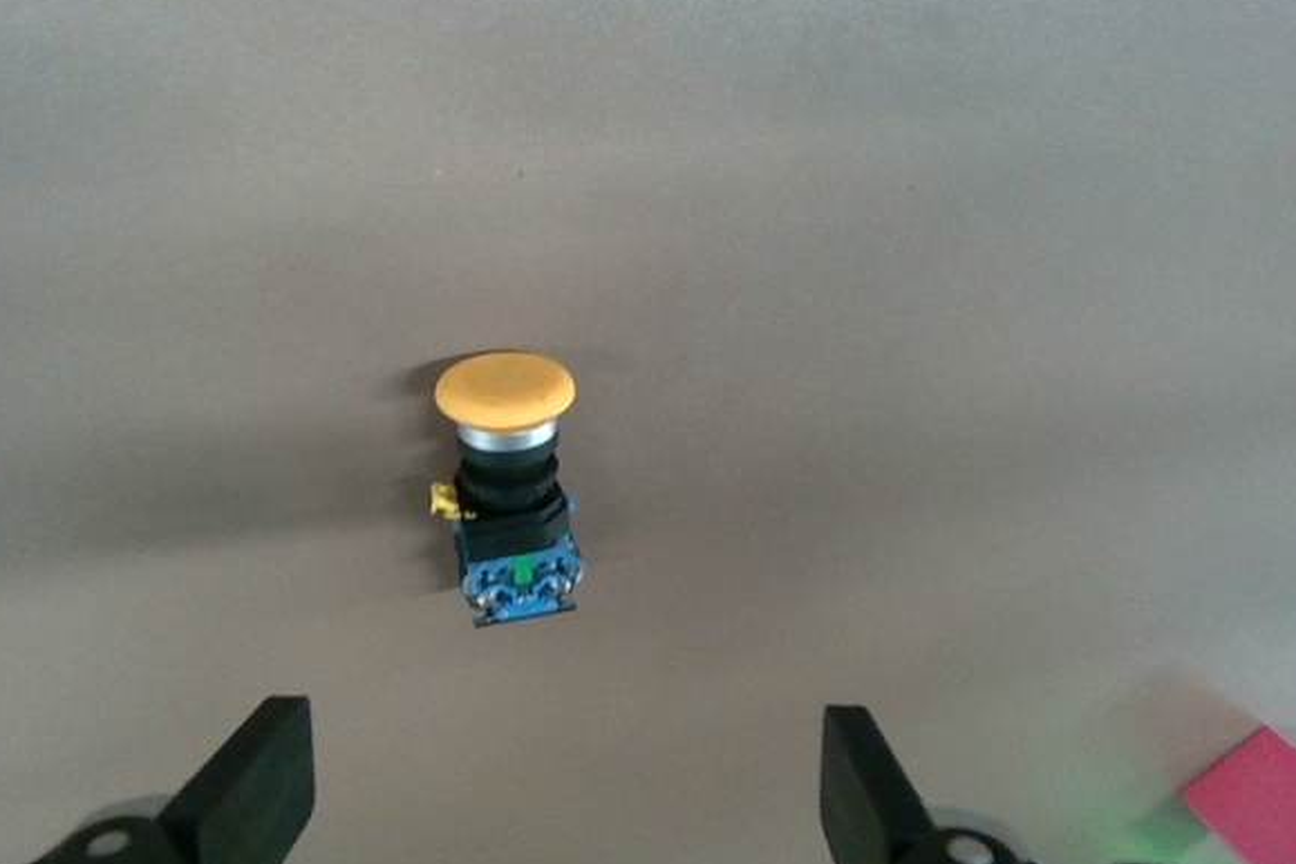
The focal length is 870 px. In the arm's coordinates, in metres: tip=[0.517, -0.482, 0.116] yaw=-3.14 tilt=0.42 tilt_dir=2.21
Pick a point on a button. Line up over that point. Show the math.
Button: at (506, 484)
Spot straight below the gripper: (499, 514)
Offset right in the image ≈ 0.002 m
Offset up in the image ≈ 0.009 m
Image right, in the arm's axes = (cos(yaw), sin(yaw)) = (cos(-3.14), sin(-3.14)) = (-1.000, -0.002)
Image up, in the arm's axes = (-sin(yaw), cos(yaw)) = (0.002, -1.000)
Move = offset right · image right + offset up · image up = 0.002 · (-1.000, -0.002) + 0.009 · (0.002, -1.000) = (-0.002, -0.009) m
New position = tip + move = (0.517, -0.482) + (-0.002, -0.009) = (0.515, -0.491) m
Length of the move = √((-0.002)² + (-0.009)²) = 0.009 m
Already lined up (within 0.02 m)? 0.009 < 0.02, so yes
